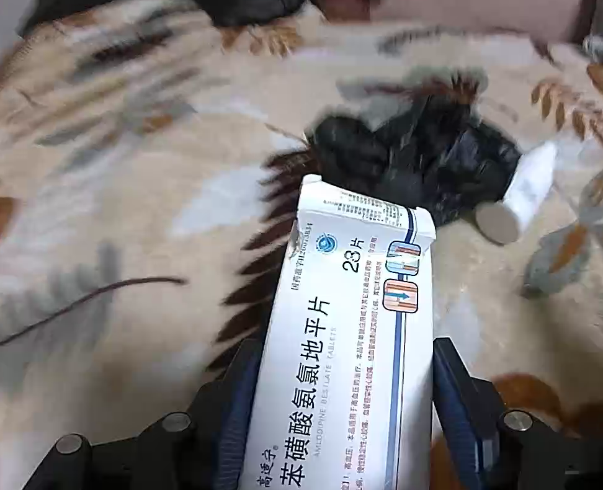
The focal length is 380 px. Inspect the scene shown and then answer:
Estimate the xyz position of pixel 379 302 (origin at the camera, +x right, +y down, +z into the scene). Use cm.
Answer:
(2.4, 1.8, 11.7)

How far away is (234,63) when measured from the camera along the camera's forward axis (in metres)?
0.330

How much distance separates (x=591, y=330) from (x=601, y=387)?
1.26 inches

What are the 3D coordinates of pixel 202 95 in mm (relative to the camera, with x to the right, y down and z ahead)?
(-83, -120, 288)

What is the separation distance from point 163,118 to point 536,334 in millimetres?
286

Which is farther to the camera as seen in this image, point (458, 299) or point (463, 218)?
point (463, 218)

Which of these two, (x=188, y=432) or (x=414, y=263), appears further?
(x=414, y=263)

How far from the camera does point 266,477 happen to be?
0.281 feet

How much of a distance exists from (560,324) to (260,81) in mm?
285

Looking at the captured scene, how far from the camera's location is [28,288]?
17.8 centimetres

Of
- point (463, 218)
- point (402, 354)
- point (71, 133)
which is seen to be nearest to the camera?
point (402, 354)

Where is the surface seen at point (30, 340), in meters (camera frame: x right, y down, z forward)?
(-0.144, 0.048, 0.158)

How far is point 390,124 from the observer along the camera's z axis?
0.577 ft

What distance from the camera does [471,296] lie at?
6.65 inches

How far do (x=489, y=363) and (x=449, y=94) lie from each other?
0.770 feet

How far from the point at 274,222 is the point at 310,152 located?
6.1 centimetres

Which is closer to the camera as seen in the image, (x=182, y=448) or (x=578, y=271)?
(x=182, y=448)

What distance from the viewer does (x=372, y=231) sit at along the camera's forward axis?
12.4cm

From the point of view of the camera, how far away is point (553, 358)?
0.143 m

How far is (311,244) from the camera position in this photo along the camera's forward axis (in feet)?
0.410

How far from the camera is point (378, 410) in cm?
9.7

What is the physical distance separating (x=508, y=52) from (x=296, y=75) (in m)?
0.280

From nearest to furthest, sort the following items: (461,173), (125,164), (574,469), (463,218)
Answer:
(574,469)
(461,173)
(463,218)
(125,164)
